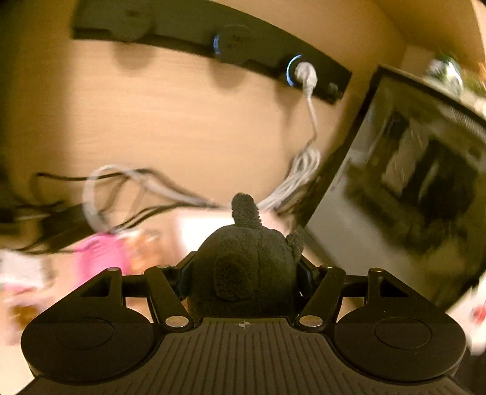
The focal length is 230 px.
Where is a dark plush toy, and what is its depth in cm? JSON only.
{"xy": [243, 266], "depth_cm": 9.9}
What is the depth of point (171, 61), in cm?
27.6
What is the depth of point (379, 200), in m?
0.358
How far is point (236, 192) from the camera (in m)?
0.490
